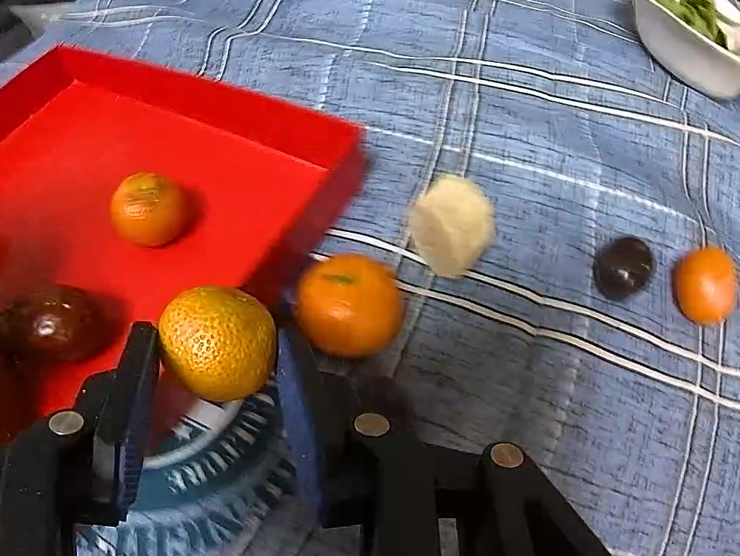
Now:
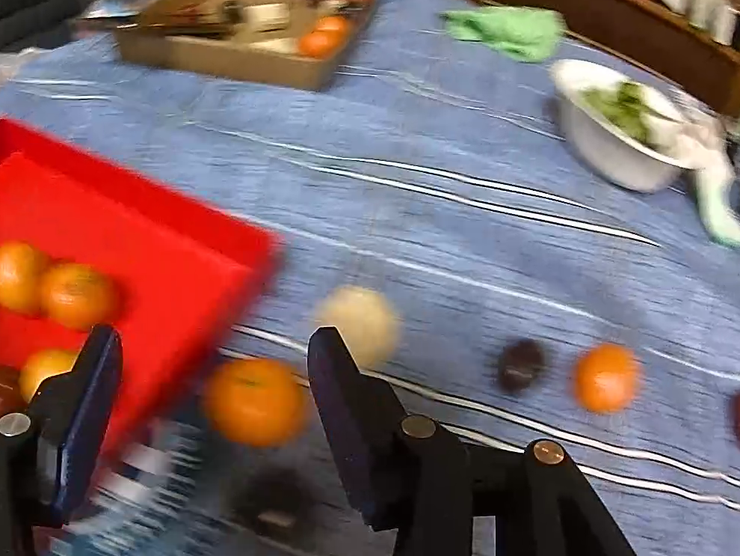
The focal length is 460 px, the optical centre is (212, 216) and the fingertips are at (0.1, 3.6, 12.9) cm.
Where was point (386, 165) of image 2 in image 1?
[462, 62]
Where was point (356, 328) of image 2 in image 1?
[453, 225]
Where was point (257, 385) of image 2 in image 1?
[352, 287]
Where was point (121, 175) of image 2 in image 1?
[190, 86]
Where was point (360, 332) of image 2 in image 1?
[457, 228]
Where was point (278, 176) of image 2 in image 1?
[352, 77]
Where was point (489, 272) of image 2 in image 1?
[582, 167]
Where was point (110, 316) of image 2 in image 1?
[185, 228]
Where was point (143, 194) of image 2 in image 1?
[214, 103]
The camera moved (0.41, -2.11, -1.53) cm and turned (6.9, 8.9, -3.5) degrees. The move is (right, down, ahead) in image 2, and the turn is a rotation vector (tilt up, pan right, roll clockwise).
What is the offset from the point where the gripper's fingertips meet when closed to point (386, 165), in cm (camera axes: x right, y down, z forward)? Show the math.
In image 1: (462, 62)
Lens distortion: too large to triangulate
Depth ≈ 28.2 cm
Right of the camera ≈ 11.3 cm
Down from the camera ≈ -3.4 cm
Offset = (right, down, depth) − fingertips = (11.3, -3.4, 28.2) − (0.1, 3.6, 12.9) = (11.2, -7.0, 15.3) cm
Between the fingers? no
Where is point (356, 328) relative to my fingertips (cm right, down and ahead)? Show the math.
In image 1: (453, 225)
Lens distortion: too large to triangulate
Depth ≈ 17.5 cm
Right of the camera ≈ 5.8 cm
Down from the camera ≈ 4.5 cm
Offset = (right, down, depth) − fingertips = (5.8, 4.5, 17.5) − (0.1, 3.6, 12.9) = (5.7, 0.9, 4.6) cm
Between the fingers? no
